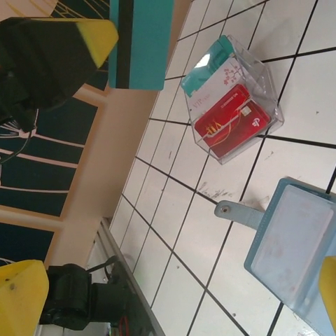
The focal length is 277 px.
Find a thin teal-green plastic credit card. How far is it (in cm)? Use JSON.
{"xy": [140, 42], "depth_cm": 24.2}
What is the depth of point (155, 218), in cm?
50.6
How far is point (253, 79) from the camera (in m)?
0.32
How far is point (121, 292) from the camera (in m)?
0.48
